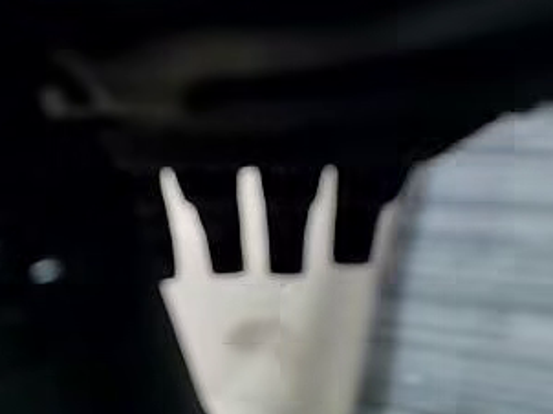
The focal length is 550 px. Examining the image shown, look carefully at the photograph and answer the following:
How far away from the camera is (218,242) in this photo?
0.133m

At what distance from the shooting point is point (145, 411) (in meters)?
0.076

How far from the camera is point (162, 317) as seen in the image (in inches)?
3.19

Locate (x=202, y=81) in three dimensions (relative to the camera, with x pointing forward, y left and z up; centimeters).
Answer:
(5.8, 0.8, 1.3)

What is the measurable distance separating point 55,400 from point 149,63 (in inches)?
1.75

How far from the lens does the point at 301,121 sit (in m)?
0.065

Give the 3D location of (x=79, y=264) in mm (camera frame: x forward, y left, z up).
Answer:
(70, 25, -7)

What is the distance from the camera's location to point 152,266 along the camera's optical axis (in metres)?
0.080

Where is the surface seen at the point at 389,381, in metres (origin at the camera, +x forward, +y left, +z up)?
(0.630, -0.132, -0.206)

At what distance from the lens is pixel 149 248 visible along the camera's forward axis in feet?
0.272

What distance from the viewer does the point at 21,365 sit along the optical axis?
0.220 feet

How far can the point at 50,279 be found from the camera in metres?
0.067

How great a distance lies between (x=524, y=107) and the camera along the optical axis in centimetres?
6.8

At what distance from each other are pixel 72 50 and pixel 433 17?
0.111 ft
